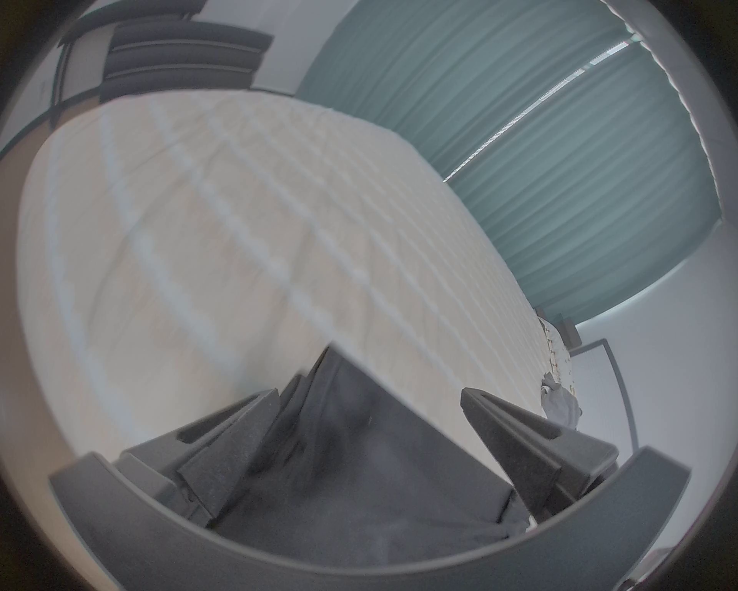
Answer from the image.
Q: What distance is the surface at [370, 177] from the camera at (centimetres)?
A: 38.6 cm
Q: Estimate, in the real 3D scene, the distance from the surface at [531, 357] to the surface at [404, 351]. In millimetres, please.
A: 734 mm
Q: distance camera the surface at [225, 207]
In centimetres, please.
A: 15.4 cm
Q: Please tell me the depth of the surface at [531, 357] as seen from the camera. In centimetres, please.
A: 62.0 cm
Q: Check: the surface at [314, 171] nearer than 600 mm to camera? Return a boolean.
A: true
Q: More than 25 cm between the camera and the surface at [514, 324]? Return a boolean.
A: true
